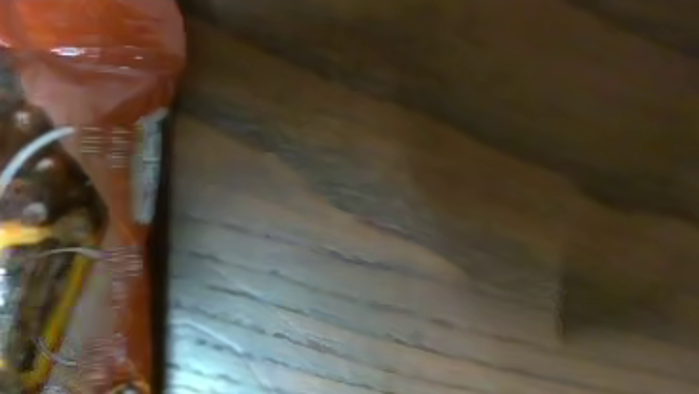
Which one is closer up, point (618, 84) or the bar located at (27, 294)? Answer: the bar located at (27, 294)
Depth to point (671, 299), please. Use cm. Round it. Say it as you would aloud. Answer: twelve centimetres
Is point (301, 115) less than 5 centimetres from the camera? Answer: no
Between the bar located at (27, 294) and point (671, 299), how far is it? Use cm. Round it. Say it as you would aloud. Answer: eleven centimetres
